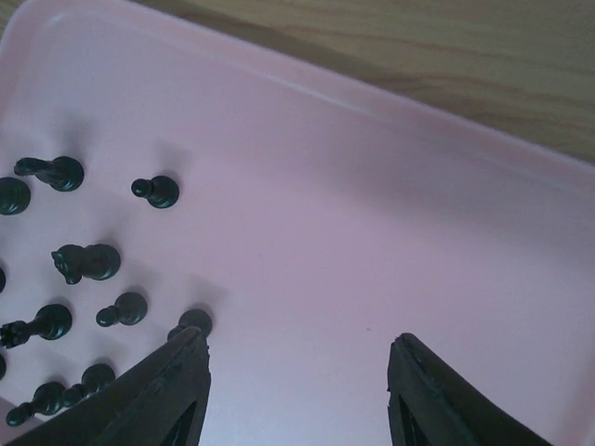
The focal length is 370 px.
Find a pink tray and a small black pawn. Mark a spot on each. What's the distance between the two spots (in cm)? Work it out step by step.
Pink tray: pixel (350, 216), depth ≈ 16.3 cm
Small black pawn: pixel (160, 190), depth ≈ 16.6 cm
Difference in the image plane ≈ 8.7 cm
Depth difference = 16.6 − 16.3 = 0.3 cm
Total distance = √(difference in the image plane² + depth difference²) = √(8.7² + 0.3²) = 8.7 cm
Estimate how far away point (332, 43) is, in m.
0.17
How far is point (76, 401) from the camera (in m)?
0.16
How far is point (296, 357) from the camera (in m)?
0.17
